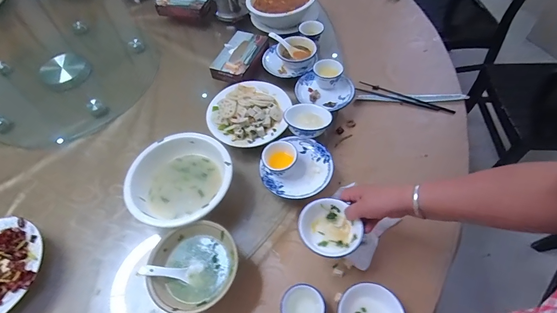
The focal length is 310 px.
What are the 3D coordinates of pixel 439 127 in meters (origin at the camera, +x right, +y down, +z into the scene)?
(0.417, -0.074, 0.793)

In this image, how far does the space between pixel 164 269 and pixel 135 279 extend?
83mm

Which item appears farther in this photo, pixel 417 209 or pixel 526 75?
pixel 526 75

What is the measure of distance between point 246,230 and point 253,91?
37.8 cm

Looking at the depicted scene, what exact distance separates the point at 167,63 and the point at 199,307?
81.6 centimetres

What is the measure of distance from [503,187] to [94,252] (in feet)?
2.488

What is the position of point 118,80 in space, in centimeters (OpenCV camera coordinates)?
(-64.2, -30.4, 122.8)

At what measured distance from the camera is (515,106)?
1.217 meters

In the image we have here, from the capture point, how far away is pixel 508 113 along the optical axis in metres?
1.196

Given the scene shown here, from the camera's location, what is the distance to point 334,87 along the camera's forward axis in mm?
817

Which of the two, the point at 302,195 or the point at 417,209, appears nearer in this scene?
the point at 417,209

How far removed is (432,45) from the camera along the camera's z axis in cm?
102.5

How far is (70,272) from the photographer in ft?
2.090

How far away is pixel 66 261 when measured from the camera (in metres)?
0.653

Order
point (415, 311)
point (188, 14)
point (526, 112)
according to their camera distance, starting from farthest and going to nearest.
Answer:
point (526, 112) → point (188, 14) → point (415, 311)

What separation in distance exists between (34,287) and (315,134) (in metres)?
0.655

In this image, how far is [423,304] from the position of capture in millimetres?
564

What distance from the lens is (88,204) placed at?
748 millimetres

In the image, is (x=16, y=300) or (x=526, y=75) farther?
(x=526, y=75)

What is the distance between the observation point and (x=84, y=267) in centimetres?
64.3

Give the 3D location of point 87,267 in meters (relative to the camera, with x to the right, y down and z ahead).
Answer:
(-0.400, 0.232, 0.642)

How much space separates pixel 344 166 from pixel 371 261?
23.0cm

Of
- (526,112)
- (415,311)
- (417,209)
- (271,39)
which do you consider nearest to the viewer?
(417,209)
